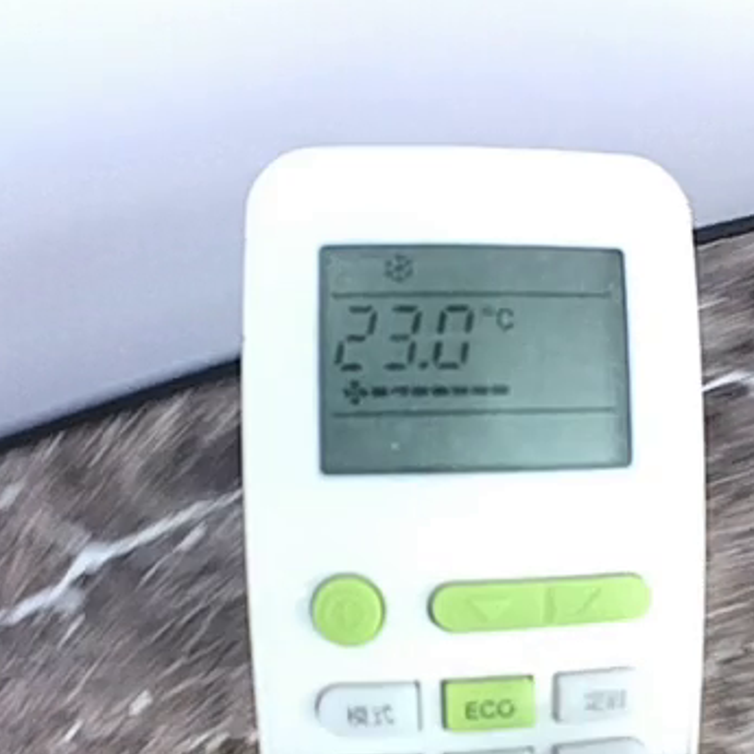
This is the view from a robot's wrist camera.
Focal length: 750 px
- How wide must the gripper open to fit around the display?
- Looks like 1.4 inches.
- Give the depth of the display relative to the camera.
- About 3.3 inches.
